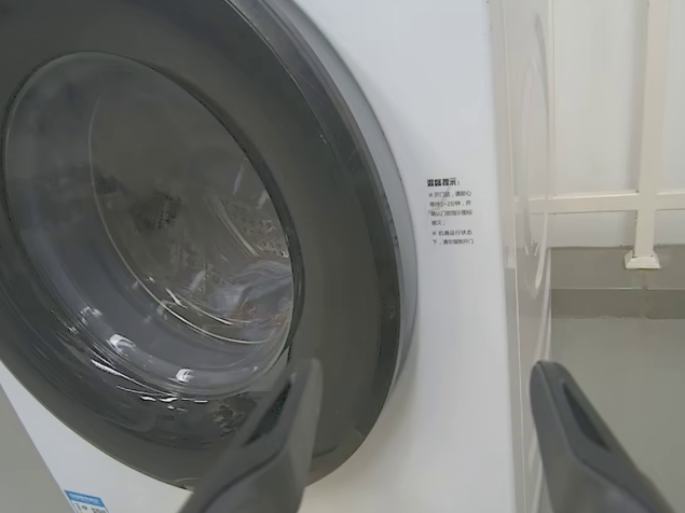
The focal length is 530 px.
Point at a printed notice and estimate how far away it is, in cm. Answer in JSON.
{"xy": [450, 198], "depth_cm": 34.7}
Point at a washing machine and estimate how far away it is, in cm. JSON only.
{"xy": [201, 96], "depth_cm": 33.4}
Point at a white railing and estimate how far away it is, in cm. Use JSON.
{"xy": [647, 198], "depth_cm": 109.5}
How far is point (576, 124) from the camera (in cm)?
108.7
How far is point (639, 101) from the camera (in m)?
1.033
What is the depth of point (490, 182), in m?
0.336
